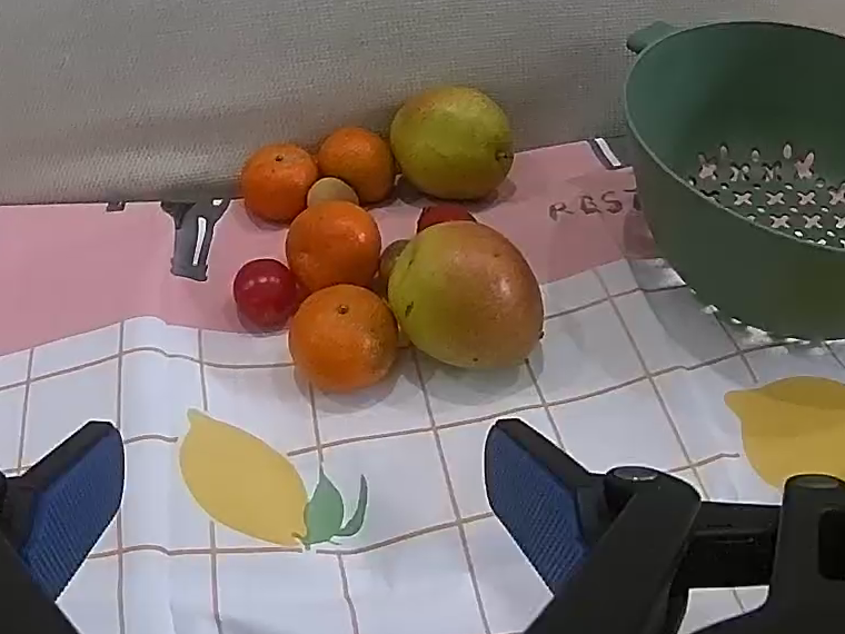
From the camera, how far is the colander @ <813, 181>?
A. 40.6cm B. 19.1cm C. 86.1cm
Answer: A
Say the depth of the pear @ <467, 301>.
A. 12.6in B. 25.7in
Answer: A
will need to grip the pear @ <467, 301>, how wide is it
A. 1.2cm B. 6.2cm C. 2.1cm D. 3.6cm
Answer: B
